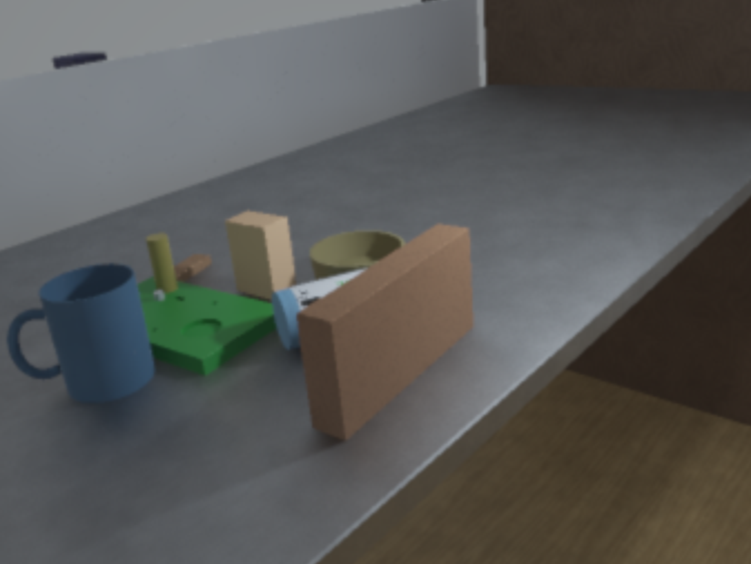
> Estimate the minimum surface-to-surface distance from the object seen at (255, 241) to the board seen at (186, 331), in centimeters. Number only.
3
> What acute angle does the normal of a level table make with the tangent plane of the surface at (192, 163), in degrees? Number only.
0
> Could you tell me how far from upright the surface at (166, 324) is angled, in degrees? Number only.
90
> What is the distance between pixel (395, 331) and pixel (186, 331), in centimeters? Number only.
25
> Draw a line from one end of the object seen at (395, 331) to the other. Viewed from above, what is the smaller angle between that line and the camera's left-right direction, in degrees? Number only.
55
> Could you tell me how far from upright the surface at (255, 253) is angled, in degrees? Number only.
0
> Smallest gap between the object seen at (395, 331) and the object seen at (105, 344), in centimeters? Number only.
18
